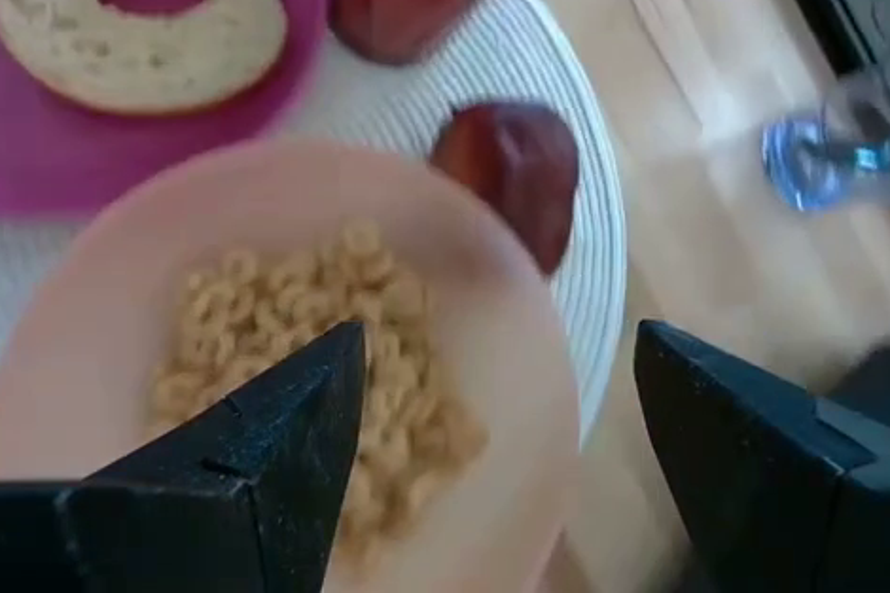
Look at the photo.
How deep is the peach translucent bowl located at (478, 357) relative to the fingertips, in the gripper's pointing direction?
Close to 11.8 cm.
